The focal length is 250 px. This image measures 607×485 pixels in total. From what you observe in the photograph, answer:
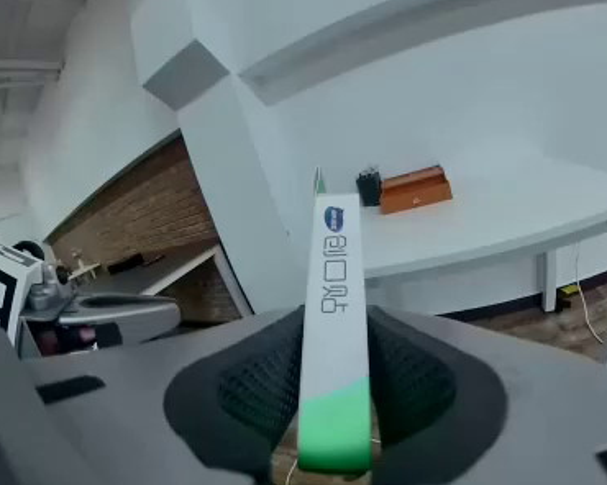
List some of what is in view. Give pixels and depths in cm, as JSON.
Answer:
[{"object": "small orange-brown box", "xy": [415, 190], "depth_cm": 79.6}]

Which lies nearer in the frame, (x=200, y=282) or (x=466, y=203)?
(x=466, y=203)

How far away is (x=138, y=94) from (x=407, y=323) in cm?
189.3

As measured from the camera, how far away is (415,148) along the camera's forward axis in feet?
3.174

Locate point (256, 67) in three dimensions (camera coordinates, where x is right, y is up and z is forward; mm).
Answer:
(-243, 797, 967)

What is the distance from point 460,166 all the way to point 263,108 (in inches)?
38.62

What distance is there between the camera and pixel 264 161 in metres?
1.090

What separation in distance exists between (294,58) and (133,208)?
190.3 cm

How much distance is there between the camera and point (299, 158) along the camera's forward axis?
1208 mm

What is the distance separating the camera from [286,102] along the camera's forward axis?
1101 millimetres

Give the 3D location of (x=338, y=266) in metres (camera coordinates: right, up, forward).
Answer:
(0.015, -0.010, 0.105)

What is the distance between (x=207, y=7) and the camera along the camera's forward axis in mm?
785

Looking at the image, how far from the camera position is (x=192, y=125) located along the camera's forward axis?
1151 mm

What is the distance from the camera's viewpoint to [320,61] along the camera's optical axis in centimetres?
94.7

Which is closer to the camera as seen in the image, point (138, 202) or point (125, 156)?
point (125, 156)

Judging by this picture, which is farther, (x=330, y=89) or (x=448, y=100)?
(x=330, y=89)

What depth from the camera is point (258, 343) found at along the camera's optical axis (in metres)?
0.078

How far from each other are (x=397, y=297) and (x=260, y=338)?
4.711 ft
